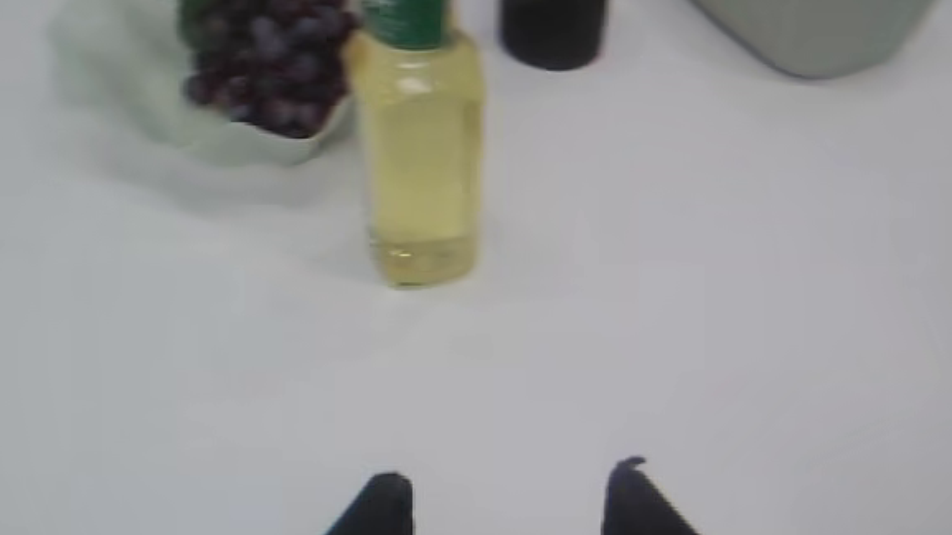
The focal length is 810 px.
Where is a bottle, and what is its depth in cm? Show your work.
Position in the image: (414, 70)
Opposite edges: (361, 121), (482, 104)
Size in the image = √((482 - 361)² + (121 - 104)²) = 122 px
Physical size ≈ 5.6 cm
Depth = focal length · physical size / size in the image = 810 · 5.6 / 122 = 37.2 cm
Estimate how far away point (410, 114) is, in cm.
36.5
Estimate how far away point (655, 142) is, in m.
0.556
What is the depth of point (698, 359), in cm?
44.3
